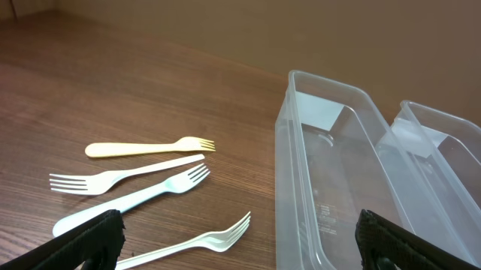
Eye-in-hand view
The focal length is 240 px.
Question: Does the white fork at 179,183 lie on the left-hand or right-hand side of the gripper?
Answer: left

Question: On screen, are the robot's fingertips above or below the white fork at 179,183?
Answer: below

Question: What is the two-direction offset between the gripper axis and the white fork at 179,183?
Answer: left 2.8 inches / down 4.1 inches

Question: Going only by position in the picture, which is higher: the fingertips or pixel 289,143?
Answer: pixel 289,143

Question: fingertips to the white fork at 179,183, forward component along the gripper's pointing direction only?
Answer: 6.3 inches

